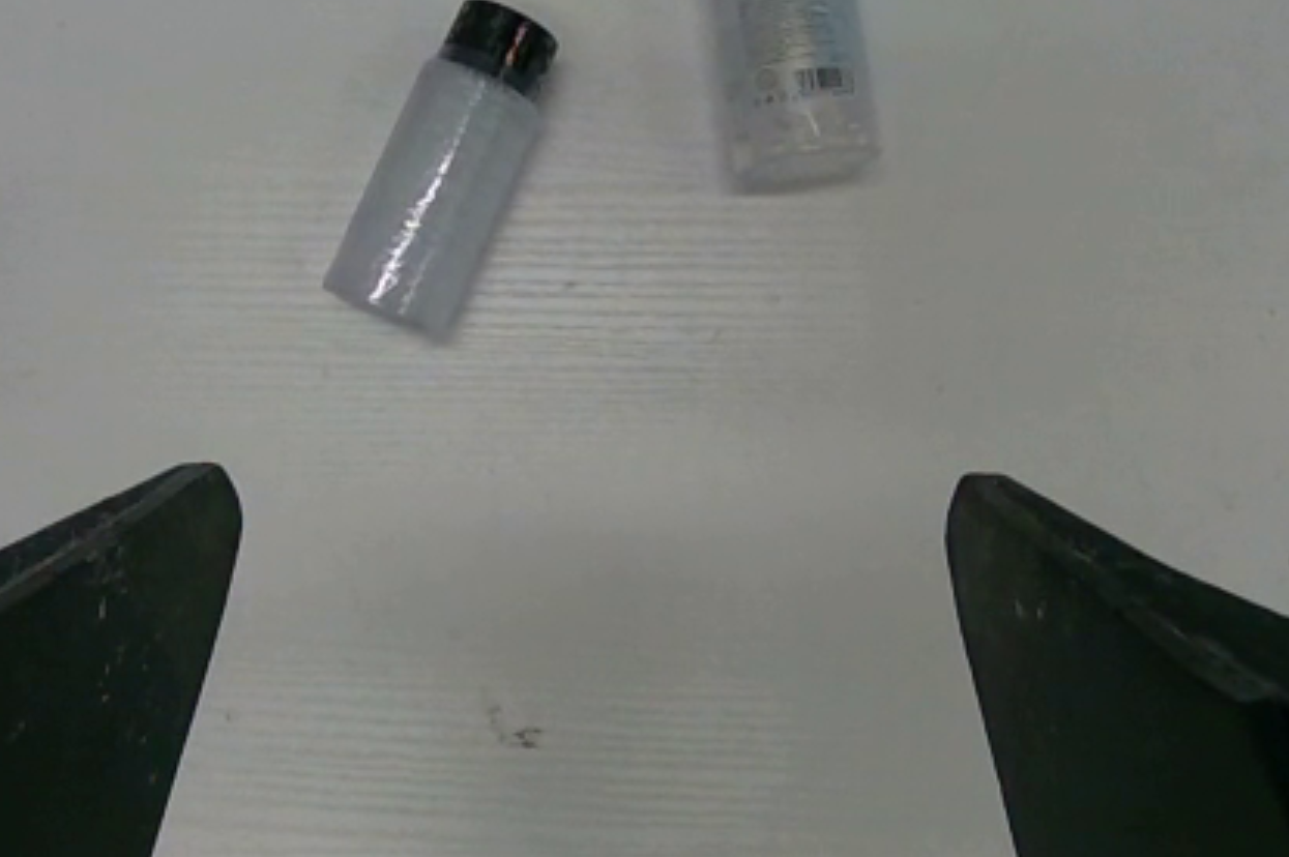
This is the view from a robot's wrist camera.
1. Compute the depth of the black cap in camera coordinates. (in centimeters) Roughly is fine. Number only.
33
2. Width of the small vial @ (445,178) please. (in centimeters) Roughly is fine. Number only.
4
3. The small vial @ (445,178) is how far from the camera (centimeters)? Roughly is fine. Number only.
32
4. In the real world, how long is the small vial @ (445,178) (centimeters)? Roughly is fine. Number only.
9
